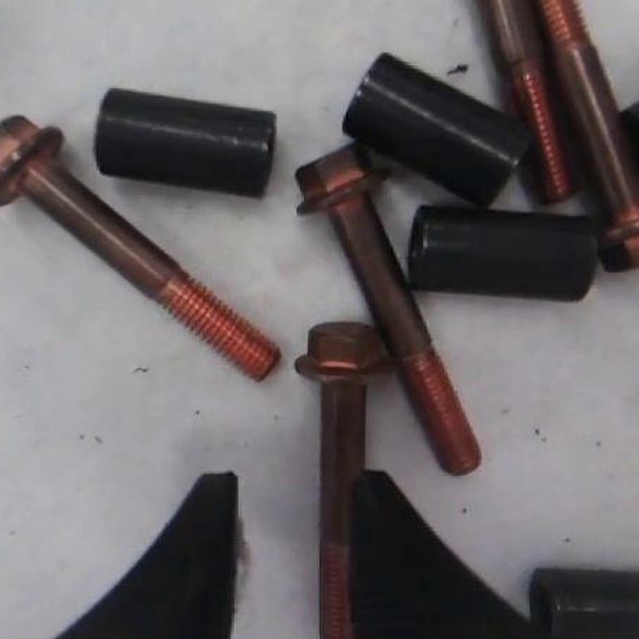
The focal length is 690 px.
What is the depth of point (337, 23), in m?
0.155
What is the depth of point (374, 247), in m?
0.147
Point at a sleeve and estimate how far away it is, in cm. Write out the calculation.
Pixel: (185, 138)
Edges: (95, 129), (273, 156)
Apparent size = √((273 - 95)² + (156 - 129)²) = 180 px
Actual size ≈ 3.5 cm
Distance = focal length · actual size / apparent size = 690 · 3.5 / 180 = 13.4 cm
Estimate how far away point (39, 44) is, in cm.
15.5
